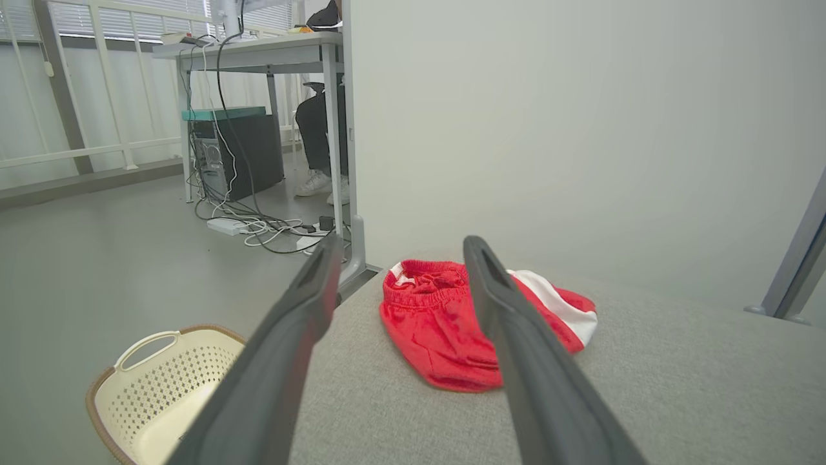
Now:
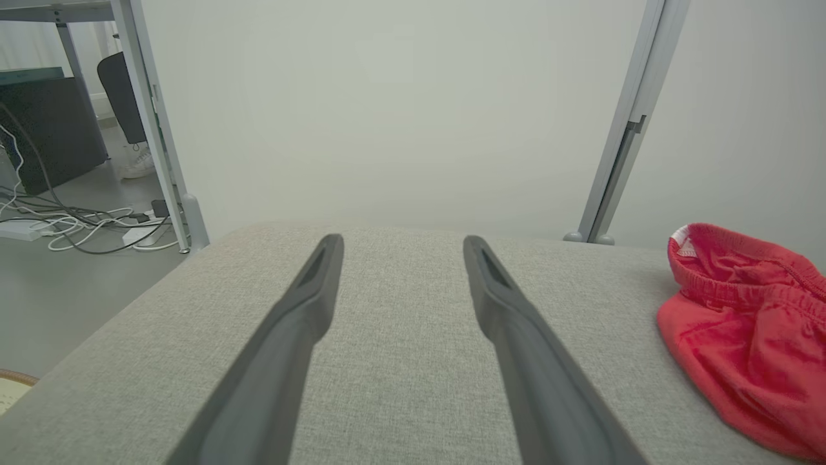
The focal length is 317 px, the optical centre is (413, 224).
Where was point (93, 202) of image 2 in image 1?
[273, 211]
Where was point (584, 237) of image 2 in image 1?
[769, 313]
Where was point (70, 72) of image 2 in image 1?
[269, 111]
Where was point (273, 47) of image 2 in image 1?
[452, 102]
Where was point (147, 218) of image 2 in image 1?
[314, 230]
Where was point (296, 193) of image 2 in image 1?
[447, 225]
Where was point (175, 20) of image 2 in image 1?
[376, 80]
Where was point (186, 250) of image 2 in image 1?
[344, 260]
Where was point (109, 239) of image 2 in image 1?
[285, 243]
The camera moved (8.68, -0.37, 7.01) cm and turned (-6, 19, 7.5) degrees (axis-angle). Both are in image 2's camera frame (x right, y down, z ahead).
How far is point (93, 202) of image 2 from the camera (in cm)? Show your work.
In image 1: (273, 211)
Lens distortion: too large to triangulate
Estimated depth: about 128.3 cm
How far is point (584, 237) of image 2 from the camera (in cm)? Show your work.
In image 1: (769, 313)
Lens distortion: too large to triangulate
Estimated depth: about 71.8 cm
